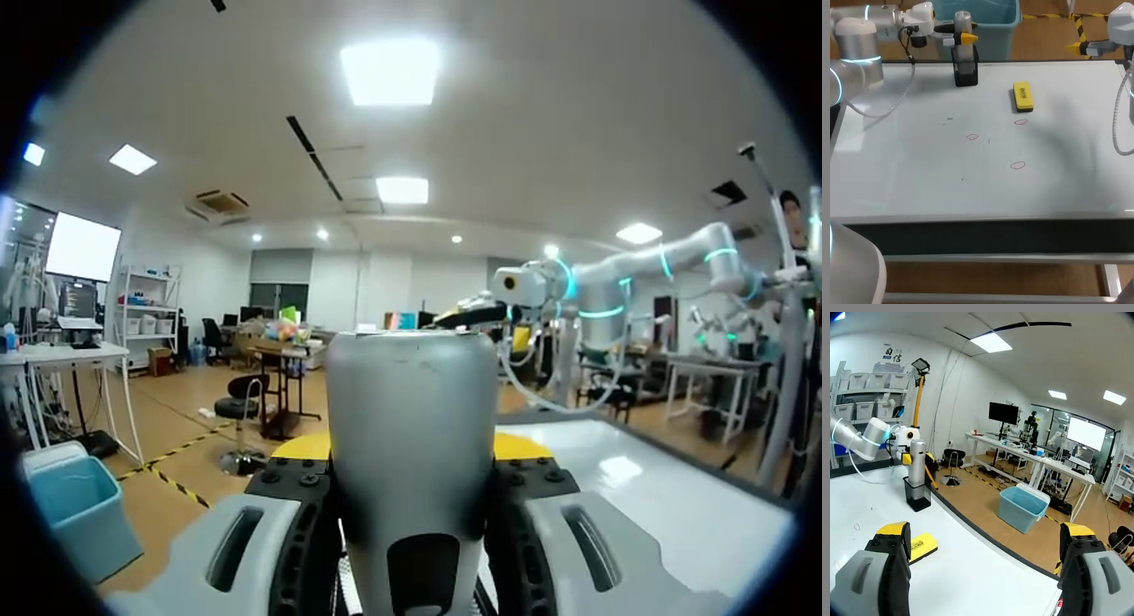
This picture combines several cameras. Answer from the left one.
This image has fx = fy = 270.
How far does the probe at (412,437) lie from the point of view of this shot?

~0.066 metres

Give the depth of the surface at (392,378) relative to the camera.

~0.067 metres

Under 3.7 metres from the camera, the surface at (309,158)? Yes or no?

yes

